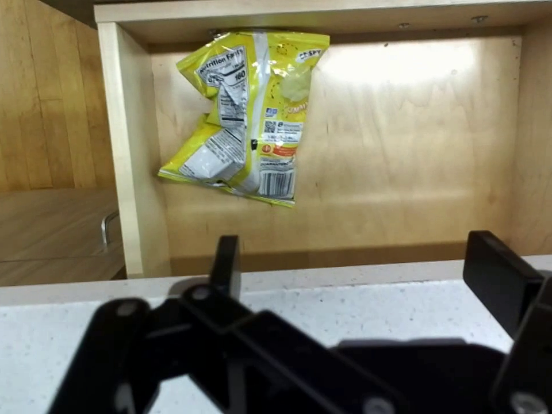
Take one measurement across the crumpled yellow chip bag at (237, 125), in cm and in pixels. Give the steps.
Physical size ≈ 13.8 cm
Opposite edges: (223, 191), (258, 31)
Apparent size = sqrt((258 - 223)^2 + (191 - 31)^2) = 164 px
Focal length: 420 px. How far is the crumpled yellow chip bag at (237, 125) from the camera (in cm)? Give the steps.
Distance from the camera = focal length * physical size / apparent size = 420 * 13.8 / 164 = 35.3 cm
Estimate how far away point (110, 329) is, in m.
0.10
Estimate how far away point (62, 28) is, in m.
1.04
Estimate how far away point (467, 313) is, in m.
0.28
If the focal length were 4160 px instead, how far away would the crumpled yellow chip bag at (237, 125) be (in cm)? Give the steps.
Distance from the camera = focal length * physical size / apparent size = 4160 * 13.8 / 164 = 350.0 cm
